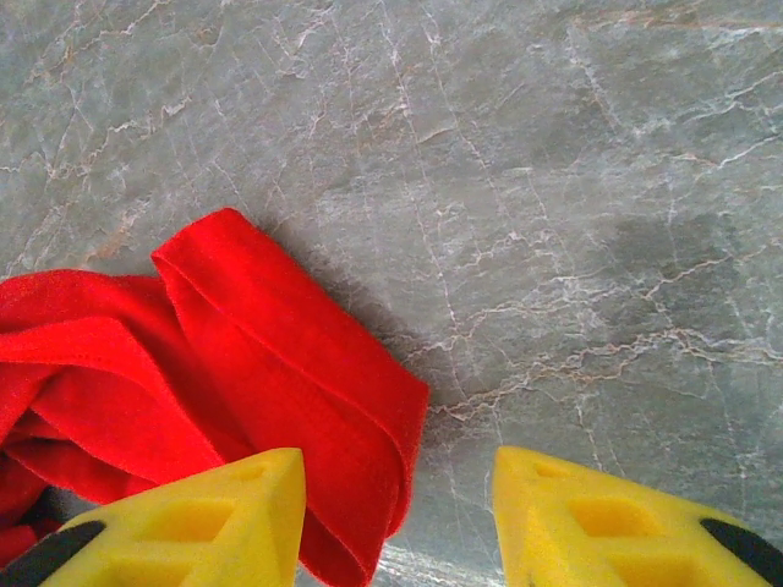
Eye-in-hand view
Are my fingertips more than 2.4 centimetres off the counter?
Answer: Yes.
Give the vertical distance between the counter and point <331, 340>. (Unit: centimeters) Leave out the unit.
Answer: 1.7
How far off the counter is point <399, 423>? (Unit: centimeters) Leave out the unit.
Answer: 1.9
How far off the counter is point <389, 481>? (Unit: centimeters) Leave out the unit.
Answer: 2.2
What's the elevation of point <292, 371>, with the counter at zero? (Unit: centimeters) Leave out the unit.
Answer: 2.2
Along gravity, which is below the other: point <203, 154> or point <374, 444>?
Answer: point <203, 154>
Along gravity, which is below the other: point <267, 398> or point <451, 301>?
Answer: point <451, 301>
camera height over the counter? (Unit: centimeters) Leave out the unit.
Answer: 12.2
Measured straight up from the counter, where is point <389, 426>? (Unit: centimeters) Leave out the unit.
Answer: 2.2
